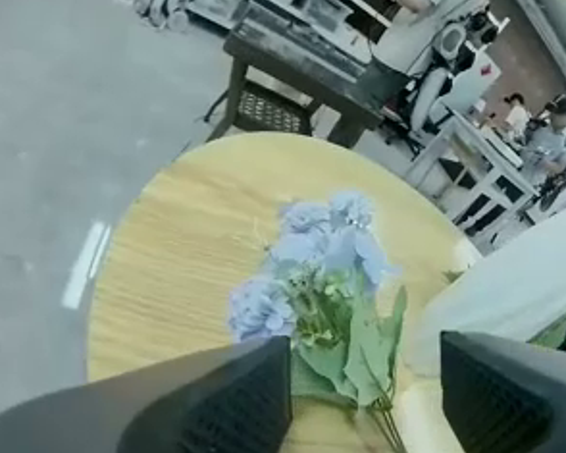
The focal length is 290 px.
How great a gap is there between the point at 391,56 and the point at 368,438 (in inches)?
62.07

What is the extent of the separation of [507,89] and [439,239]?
184.89 inches

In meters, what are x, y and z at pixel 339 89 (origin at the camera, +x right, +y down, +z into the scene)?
(0.190, -0.497, 0.973)

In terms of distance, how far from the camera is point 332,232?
0.198 m

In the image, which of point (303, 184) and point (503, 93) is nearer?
point (303, 184)

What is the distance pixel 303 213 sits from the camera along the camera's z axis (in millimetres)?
213

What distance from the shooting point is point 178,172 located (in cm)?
27.4

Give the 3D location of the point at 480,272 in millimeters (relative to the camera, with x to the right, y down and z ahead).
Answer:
(154, 41, 197)

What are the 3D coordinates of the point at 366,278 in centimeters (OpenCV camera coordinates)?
(5.4, 3.5, 18.7)

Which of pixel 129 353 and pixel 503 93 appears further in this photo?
pixel 503 93

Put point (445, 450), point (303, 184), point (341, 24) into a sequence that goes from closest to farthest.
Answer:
point (445, 450)
point (303, 184)
point (341, 24)

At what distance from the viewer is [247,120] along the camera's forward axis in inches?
44.48

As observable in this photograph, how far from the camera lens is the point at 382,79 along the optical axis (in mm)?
1377

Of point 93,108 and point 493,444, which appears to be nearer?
point 493,444

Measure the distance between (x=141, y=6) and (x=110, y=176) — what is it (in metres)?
1.870

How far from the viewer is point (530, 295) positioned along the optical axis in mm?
153

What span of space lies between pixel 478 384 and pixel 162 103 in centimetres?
183.9

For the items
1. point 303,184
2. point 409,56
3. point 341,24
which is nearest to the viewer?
point 303,184

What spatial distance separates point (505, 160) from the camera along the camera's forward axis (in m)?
1.634

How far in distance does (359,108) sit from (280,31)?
55.1 centimetres

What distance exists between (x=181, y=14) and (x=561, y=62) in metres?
5.088

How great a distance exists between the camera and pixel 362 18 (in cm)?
247.2

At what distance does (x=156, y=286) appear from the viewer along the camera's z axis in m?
0.206
